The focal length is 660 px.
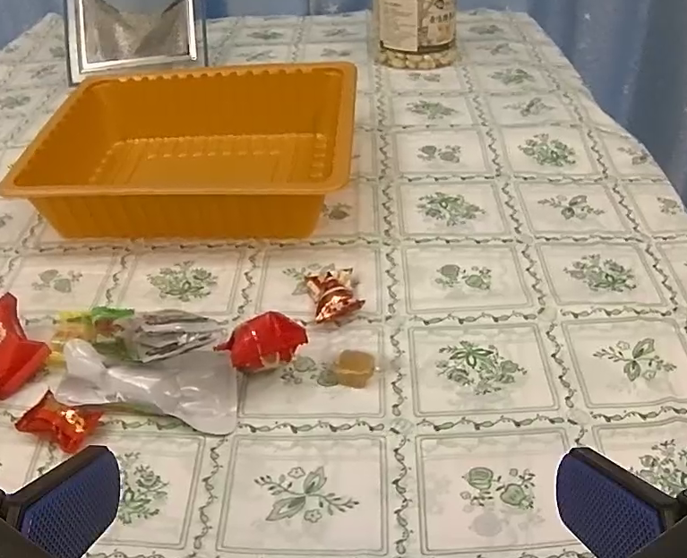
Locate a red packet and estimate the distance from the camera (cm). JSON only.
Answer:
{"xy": [5, 345], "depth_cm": 39.7}

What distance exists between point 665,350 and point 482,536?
0.613ft

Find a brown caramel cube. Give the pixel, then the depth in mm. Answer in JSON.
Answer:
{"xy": [355, 369], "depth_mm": 394}

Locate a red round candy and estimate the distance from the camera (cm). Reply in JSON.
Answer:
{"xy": [265, 345], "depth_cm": 37.3}

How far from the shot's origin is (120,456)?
1.178 feet

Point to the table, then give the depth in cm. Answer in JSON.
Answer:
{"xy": [520, 228], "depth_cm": 51.4}

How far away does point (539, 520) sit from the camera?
31.6 cm

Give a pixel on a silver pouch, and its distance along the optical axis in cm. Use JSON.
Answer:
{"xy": [153, 385], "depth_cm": 37.2}

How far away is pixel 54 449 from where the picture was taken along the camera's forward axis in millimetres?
362

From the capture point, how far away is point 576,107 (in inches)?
26.22

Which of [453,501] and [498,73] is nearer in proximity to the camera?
[453,501]

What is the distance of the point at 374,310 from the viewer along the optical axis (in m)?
0.448

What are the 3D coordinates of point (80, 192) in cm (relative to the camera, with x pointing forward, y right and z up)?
(46.6, -19.4, 6.5)

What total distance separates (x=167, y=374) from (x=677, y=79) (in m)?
1.014

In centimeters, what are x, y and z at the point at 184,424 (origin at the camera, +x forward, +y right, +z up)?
(37.8, -9.2, -8.5)

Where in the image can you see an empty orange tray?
(55, 175)

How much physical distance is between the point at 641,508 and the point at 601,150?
0.570m

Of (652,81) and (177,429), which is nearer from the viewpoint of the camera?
(177,429)

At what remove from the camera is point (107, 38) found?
73.8 cm

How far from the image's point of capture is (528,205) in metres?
0.540

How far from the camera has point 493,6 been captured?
964mm

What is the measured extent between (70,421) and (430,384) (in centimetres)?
21.4

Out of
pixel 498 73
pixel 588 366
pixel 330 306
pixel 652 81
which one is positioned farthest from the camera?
pixel 652 81
